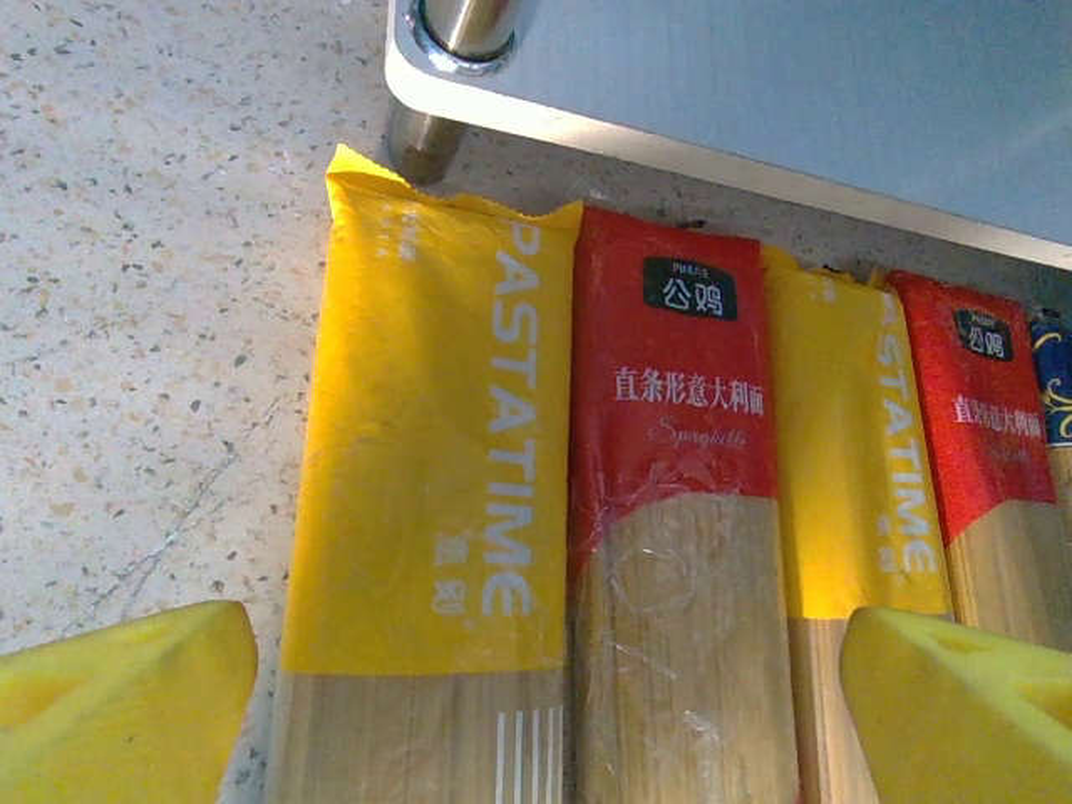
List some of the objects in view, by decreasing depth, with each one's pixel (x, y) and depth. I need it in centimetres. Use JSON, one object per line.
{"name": "red spaghetti package", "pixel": [1010, 570], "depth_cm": 26.6}
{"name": "yellow spaghetti package", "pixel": [860, 525], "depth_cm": 24.3}
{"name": "red spaghetti package", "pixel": [680, 633], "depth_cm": 20.5}
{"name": "yellow spaghetti package", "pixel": [422, 645], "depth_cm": 17.8}

